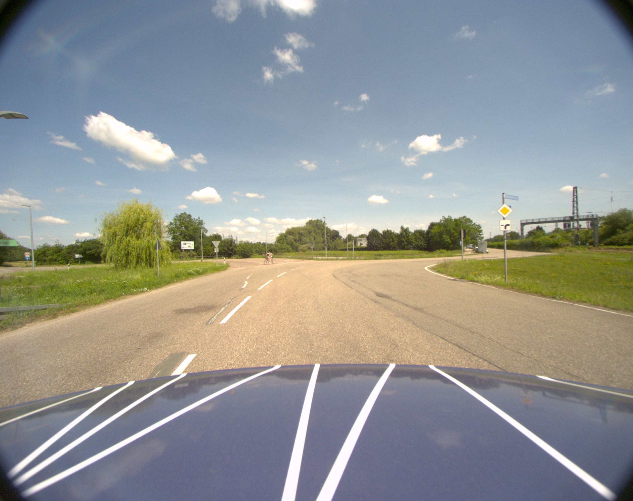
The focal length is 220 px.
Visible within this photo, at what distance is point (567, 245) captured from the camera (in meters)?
34.4

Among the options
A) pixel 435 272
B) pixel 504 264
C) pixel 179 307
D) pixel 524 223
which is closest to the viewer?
pixel 179 307

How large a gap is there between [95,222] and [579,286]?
42.2 meters

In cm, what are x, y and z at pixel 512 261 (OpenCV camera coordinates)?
(1689, 73, 1929)

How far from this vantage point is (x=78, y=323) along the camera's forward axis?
605 cm

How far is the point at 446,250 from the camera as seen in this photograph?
51689 millimetres

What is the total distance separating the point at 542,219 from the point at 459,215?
92.9 feet

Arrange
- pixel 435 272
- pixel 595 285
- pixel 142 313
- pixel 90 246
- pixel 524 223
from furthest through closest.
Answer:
pixel 524 223
pixel 90 246
pixel 435 272
pixel 595 285
pixel 142 313

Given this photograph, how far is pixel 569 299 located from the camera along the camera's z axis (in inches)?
235

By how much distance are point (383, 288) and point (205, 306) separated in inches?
251

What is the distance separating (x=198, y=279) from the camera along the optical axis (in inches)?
636

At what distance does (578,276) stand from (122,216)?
39970 millimetres

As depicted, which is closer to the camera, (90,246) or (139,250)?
(139,250)

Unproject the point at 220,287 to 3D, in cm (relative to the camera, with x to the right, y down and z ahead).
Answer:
(-502, 179, 1143)

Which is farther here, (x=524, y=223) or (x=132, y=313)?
(x=524, y=223)

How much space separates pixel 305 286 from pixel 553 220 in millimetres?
94103

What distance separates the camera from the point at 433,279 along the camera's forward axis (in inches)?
405

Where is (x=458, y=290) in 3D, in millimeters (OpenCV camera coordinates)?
(4900, 1285, 7743)

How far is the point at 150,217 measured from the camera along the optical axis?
98.9ft

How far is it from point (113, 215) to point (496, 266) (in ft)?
134

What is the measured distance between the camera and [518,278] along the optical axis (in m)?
10.2

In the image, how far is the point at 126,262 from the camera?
28.2m

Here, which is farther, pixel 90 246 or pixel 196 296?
pixel 90 246
